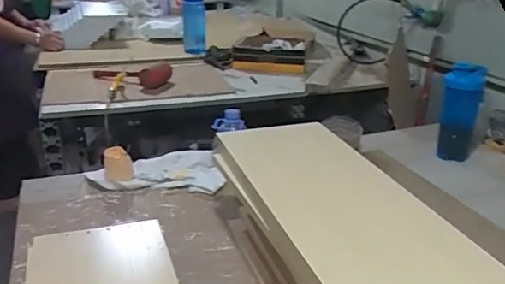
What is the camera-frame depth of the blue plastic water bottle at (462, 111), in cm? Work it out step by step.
Edges: (467, 62), (449, 160)
Real size parallel to the image plane ≈ 23.6 cm
Size in the image = √((467 − 449)² + (160 − 62)²) = 100 px
Focal length ≈ 480 px
Distance from the camera = focal length × real size / size in the image = 480 × 23.6 / 100 = 113.3 cm
